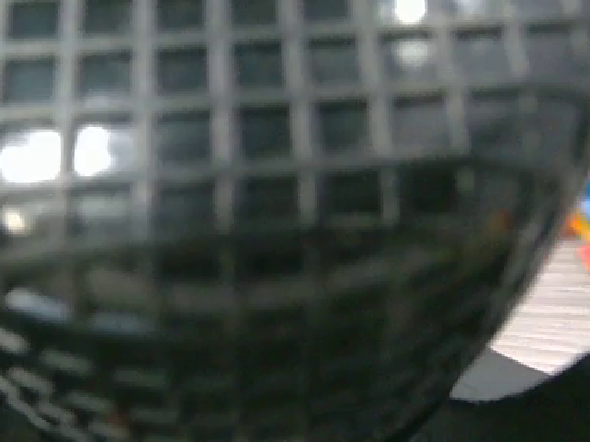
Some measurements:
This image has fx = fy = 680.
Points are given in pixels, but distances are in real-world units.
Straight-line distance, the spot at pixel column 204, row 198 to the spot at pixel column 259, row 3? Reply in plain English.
I get 14 mm.
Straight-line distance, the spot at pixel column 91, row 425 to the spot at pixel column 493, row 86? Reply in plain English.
I get 42 mm.
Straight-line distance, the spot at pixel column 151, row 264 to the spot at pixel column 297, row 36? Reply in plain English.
I get 19 mm.
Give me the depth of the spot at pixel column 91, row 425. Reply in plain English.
It's roughly 58 mm from the lens.
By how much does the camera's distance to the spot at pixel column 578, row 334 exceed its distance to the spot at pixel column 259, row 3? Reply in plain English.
Looks like 447 mm.
